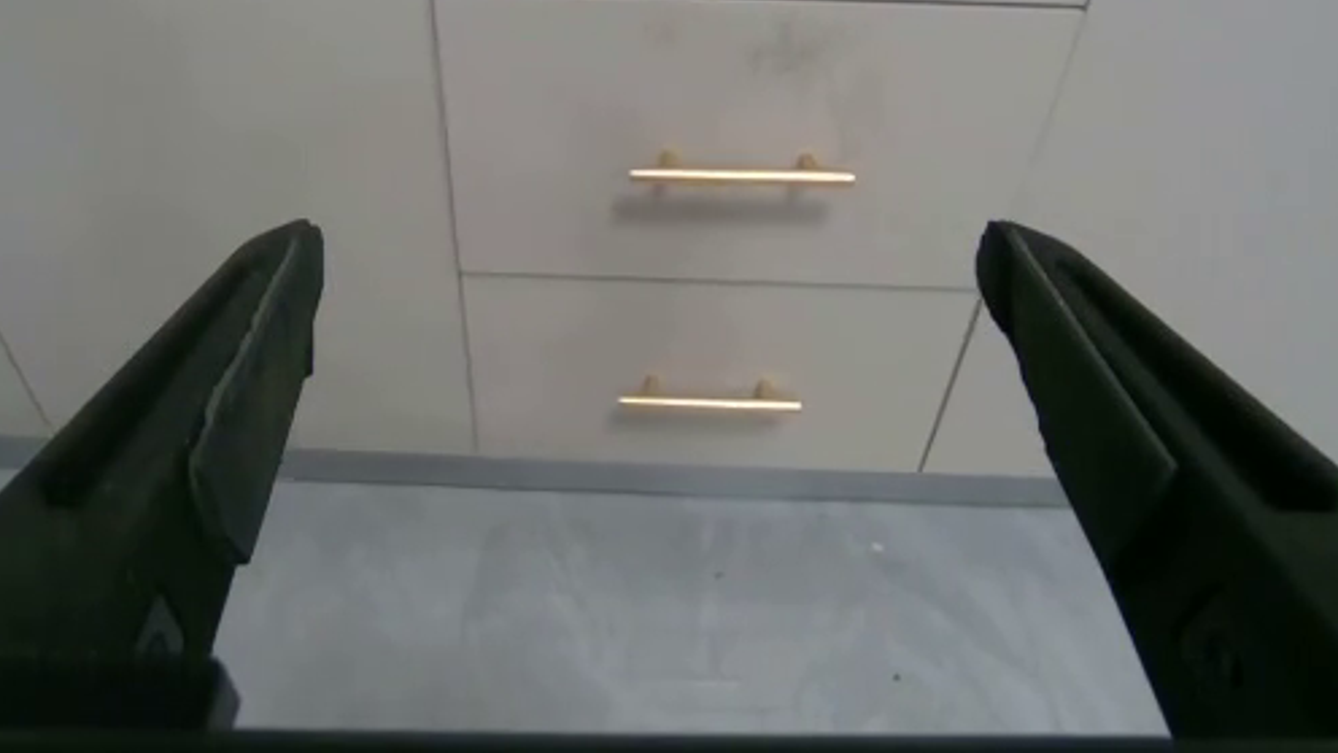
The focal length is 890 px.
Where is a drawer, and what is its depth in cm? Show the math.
Pixel: (894, 90)
Edge pixels: (450, 131), (1032, 149)
Size in the image = √((1032 − 450)² + (149 − 131)²) = 582 px
Real size ≈ 37.5 cm
Distance = focal length × real size ÷ size in the image = 890 × 37.5 ÷ 582 = 57.3 cm
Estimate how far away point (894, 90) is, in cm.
54.6
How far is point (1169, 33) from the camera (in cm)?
52.0
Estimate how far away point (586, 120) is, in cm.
56.6
